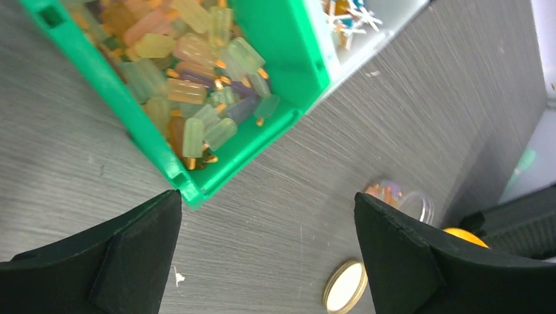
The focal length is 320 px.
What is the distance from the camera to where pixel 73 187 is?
208 mm

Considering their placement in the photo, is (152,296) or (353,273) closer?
(152,296)

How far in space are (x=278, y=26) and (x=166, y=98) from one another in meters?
0.087

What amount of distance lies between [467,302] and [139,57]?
20.0 centimetres

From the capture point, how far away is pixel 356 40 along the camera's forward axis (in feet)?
0.940

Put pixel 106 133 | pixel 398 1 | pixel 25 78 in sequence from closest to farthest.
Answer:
pixel 25 78 < pixel 106 133 < pixel 398 1

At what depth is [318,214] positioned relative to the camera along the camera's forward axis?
0.377 m

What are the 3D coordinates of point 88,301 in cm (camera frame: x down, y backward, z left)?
(3.4, -7.3, 4.5)

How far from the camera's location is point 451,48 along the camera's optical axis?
454mm

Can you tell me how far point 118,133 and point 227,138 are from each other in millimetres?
76

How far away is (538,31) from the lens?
0.645 m

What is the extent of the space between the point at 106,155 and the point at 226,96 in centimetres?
9.4

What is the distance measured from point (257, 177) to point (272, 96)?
3.26 inches

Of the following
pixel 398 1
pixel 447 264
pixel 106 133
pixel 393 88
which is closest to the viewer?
pixel 447 264

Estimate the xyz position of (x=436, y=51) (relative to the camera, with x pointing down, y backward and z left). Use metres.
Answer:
(-0.142, -0.432, -0.213)

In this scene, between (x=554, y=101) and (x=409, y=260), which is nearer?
(x=409, y=260)

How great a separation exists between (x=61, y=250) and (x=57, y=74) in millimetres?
153

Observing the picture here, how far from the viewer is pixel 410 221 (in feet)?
0.342

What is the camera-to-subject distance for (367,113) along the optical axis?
14.91 inches

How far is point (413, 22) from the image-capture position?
38.2 centimetres

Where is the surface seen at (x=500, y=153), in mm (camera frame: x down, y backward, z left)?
(-7, -712, -494)

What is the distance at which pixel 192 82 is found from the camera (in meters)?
0.226

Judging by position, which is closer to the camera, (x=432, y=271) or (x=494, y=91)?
(x=432, y=271)
